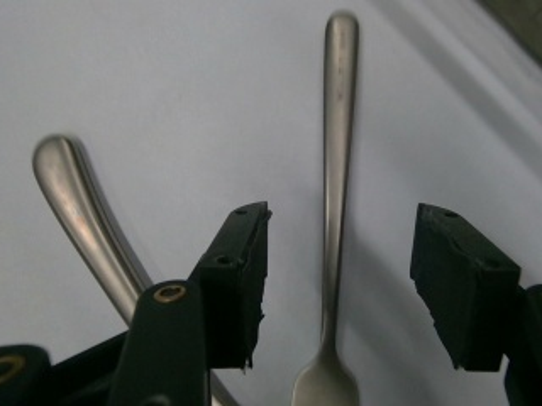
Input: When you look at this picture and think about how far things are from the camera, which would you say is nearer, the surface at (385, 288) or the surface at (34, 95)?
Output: the surface at (385, 288)
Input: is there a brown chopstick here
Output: no
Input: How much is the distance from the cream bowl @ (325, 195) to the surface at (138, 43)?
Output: No cream bowl in view, so I can't say.
